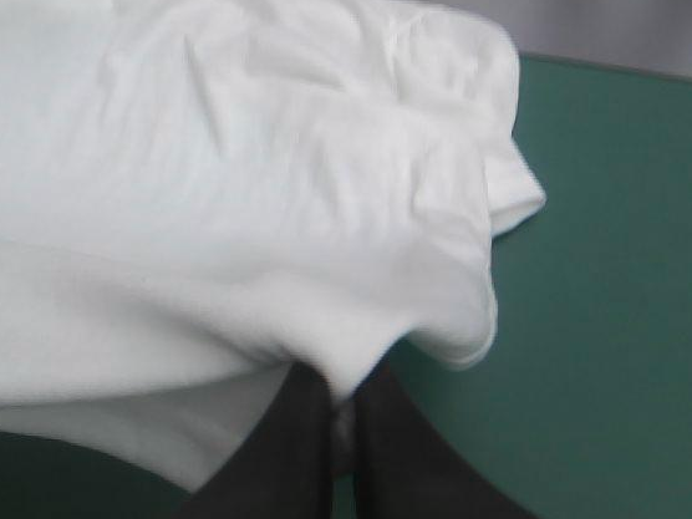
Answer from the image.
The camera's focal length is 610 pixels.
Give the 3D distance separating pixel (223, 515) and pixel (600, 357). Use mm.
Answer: 298 millimeters.
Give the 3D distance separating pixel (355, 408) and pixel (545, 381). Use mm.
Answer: 249 millimeters.
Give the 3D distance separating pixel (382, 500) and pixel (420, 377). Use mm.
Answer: 259 millimeters.
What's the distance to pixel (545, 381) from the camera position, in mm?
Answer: 325 millimeters.
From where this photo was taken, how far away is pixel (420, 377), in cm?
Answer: 32.8 centimeters.
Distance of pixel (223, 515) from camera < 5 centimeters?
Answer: Nope.
